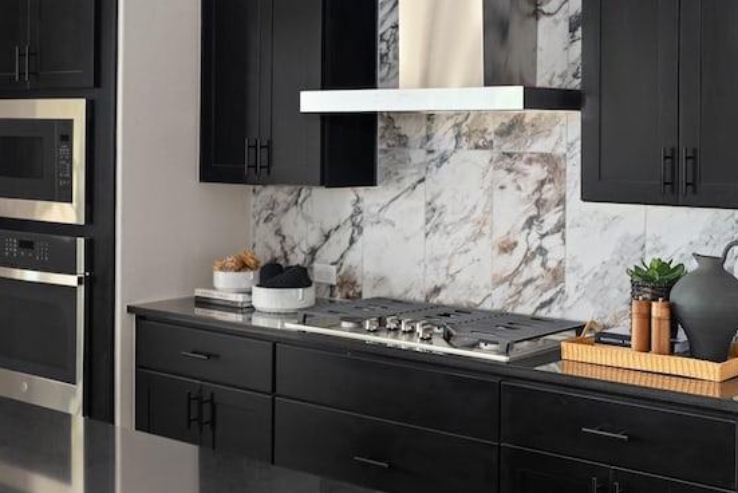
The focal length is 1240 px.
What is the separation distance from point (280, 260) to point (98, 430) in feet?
7.47

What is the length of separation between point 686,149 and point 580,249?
2.27 ft

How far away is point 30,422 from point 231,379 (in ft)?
4.78

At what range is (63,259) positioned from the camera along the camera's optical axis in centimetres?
458

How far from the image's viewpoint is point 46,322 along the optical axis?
465 centimetres

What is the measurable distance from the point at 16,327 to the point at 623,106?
254 cm

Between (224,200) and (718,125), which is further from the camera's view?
(224,200)

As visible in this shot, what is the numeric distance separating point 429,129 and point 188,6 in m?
1.04

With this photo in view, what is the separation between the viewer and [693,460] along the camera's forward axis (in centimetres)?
305

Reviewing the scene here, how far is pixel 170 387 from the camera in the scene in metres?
4.33

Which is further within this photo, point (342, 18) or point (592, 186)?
point (342, 18)

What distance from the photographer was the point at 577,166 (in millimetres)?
3937

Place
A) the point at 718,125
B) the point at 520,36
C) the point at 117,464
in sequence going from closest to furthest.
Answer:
the point at 117,464, the point at 718,125, the point at 520,36

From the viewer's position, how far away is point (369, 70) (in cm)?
443

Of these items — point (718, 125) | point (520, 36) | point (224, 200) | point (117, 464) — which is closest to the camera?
point (117, 464)

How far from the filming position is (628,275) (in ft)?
12.3

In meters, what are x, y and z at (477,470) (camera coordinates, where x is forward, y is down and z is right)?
(3.46, 0.63, 0.30)

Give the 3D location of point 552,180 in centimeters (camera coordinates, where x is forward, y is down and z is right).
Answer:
(401, -21, 59)

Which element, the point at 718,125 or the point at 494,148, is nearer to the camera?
the point at 718,125

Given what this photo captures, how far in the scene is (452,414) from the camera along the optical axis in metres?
3.52

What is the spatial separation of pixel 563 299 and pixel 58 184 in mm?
1911

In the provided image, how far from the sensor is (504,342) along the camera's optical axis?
11.5 ft

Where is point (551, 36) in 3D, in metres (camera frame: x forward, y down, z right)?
(3.96, -0.67, 0.58)
